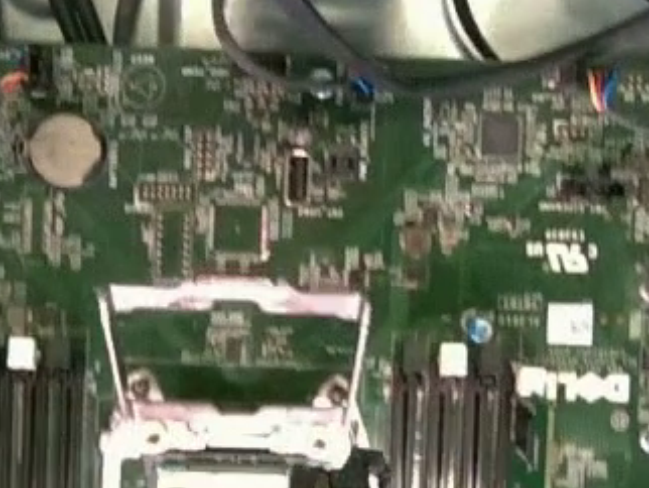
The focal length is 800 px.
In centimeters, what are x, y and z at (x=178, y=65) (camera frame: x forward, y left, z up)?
(22.5, 4.2, 5.1)

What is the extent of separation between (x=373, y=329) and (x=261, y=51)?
87mm

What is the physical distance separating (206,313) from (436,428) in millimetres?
73

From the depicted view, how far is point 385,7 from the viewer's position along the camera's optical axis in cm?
24.1

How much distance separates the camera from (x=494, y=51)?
24.3 centimetres

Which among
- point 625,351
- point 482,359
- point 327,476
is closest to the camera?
point 327,476

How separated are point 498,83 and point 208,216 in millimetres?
90

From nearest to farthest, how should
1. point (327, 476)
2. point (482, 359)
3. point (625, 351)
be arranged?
1. point (327, 476)
2. point (482, 359)
3. point (625, 351)

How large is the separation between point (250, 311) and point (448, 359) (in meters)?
0.057

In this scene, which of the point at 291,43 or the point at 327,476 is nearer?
the point at 327,476

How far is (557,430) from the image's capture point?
243 mm

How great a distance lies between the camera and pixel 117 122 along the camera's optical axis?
22.6 centimetres

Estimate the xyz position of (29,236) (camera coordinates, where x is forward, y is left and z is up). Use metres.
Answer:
(0.227, 0.085, 0.002)

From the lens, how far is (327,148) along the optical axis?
230 millimetres

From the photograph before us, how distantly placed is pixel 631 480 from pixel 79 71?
0.659ft

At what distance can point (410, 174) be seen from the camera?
0.232 meters

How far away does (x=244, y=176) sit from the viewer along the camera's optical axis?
22.9cm

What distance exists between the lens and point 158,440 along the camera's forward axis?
0.224 m

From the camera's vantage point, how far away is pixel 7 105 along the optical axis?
22.3 cm

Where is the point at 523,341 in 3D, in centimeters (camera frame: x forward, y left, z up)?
(23.9, -5.7, -2.8)

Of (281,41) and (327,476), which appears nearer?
(327,476)

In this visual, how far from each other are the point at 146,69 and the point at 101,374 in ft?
0.292
